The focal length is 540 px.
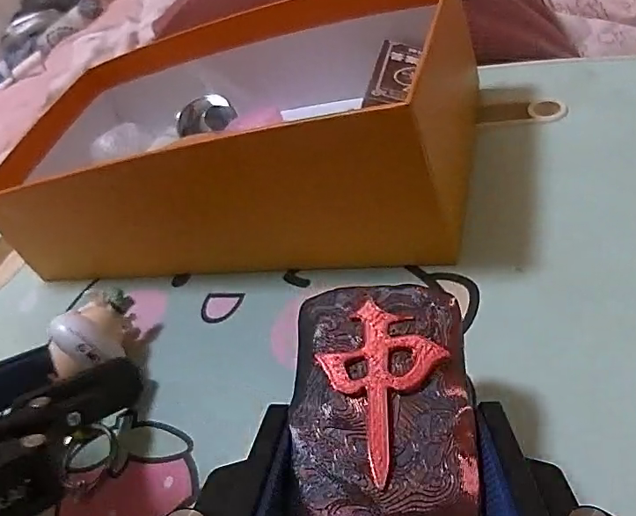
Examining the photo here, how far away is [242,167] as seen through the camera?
0.173m

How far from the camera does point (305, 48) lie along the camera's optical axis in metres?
0.267

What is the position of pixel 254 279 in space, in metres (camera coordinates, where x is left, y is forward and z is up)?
(0.026, 0.217, -0.009)

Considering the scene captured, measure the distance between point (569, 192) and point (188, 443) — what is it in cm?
16.5

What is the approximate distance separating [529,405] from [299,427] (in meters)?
0.071

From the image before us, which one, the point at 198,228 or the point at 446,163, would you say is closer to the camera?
the point at 446,163

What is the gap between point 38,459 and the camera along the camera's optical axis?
0.121 metres

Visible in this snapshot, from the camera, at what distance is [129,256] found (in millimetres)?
235

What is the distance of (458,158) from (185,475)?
147 mm

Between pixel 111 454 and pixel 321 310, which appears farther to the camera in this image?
pixel 111 454

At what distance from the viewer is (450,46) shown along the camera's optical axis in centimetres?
19.0

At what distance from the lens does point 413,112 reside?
143 millimetres

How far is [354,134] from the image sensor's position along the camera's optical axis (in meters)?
0.152

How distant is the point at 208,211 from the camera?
0.194 meters

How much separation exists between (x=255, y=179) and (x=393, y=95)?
0.096 metres

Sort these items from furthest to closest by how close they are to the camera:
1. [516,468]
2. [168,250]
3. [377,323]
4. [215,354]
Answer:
[168,250], [215,354], [377,323], [516,468]

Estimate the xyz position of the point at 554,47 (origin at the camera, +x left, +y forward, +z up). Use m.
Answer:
(-0.131, 0.270, 0.121)

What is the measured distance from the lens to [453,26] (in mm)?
195

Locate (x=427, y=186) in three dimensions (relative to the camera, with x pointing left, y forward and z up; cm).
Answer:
(-3.3, 16.2, 2.2)

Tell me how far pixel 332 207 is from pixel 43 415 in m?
0.115

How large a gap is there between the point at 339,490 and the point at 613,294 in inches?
4.34

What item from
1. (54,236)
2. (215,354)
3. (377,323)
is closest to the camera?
(377,323)
